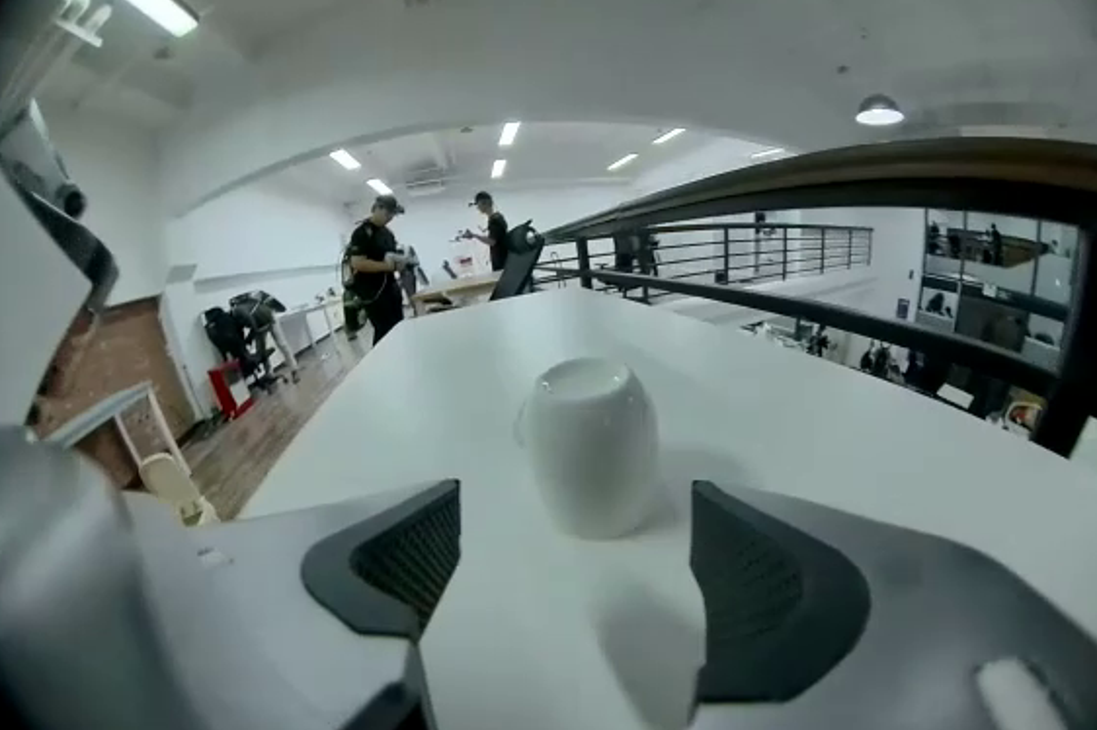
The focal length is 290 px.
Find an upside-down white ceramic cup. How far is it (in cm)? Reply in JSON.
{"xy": [590, 442], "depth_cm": 12.6}
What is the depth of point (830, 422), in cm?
19.6
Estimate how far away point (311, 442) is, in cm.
25.4
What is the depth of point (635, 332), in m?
0.479
